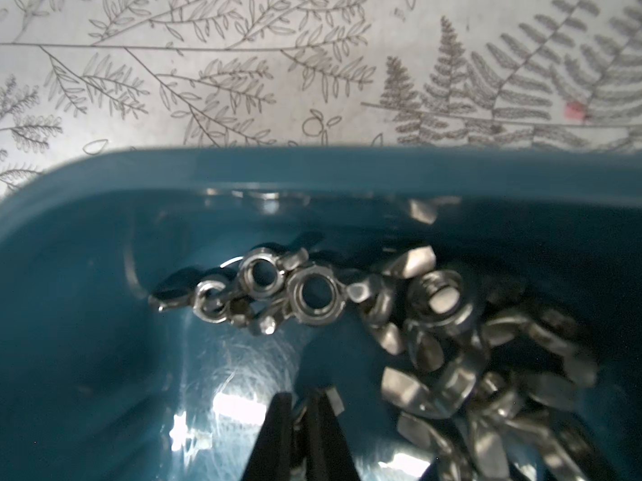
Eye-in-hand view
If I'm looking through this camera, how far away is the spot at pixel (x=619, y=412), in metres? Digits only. 0.090
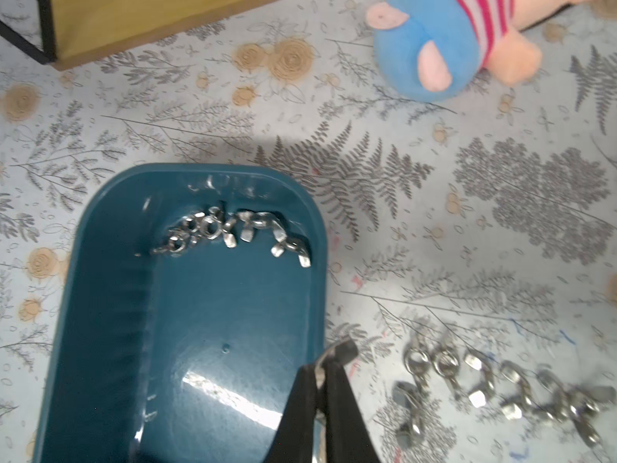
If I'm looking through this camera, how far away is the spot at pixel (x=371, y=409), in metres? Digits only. 0.198
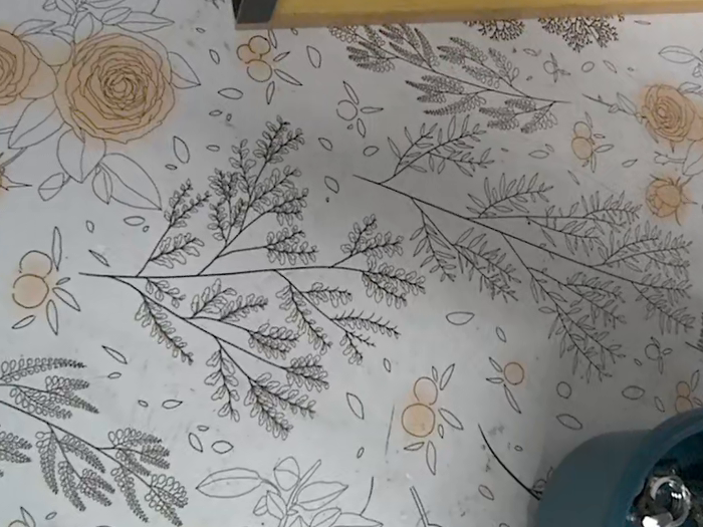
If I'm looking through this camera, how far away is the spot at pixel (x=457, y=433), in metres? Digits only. 0.264
